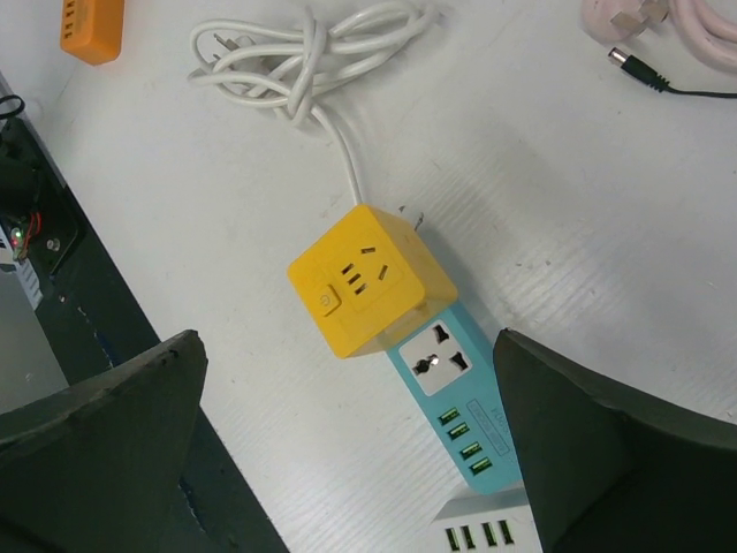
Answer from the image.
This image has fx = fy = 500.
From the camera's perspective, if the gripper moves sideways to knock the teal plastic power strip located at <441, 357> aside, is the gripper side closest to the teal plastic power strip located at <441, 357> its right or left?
Right
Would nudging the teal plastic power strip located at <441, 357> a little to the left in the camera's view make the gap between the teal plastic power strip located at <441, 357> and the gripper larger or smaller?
Smaller
